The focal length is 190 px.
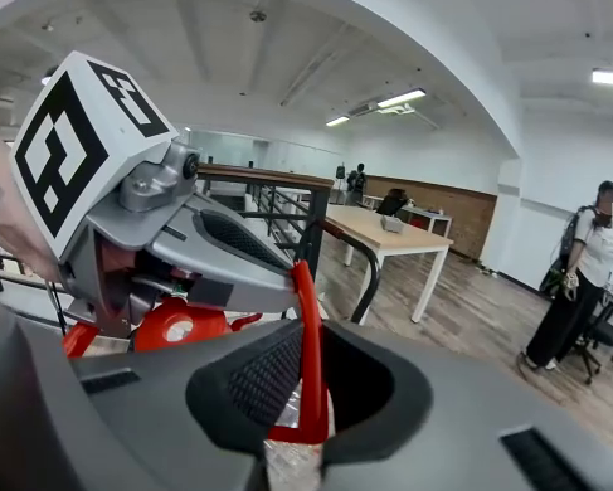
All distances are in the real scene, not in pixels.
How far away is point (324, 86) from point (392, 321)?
5205 mm

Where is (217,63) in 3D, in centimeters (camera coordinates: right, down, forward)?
(-226.5, -439.8, 320.2)

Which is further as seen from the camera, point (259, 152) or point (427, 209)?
point (259, 152)

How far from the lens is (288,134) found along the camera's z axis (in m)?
5.809

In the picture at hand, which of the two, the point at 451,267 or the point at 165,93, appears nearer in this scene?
the point at 451,267

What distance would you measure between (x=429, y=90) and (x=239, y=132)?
18.081 feet

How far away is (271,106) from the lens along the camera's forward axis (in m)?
5.263

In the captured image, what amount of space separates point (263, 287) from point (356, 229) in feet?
3.469

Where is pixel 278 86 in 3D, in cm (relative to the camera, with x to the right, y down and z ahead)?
(-82.7, -448.6, 428.1)

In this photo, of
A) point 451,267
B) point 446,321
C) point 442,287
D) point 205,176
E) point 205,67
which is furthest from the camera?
point 205,67

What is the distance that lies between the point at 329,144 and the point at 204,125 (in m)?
4.328

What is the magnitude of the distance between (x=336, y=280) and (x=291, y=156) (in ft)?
17.129

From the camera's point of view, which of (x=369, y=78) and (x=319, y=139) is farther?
(x=319, y=139)

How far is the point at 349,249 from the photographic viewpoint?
2436 mm

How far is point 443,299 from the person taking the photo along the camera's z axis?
190.2 cm

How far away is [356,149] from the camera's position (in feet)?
20.673

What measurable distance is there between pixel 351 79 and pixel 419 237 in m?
4.234

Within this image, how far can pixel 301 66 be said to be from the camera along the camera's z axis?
3191 millimetres

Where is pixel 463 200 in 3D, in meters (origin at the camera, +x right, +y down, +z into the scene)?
(3.420, -0.905, 3.308)

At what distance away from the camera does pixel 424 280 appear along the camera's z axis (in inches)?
90.66

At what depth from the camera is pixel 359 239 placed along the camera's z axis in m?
1.081

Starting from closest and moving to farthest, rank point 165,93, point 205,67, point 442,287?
point 442,287, point 205,67, point 165,93

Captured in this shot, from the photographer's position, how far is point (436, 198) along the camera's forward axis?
3.930m
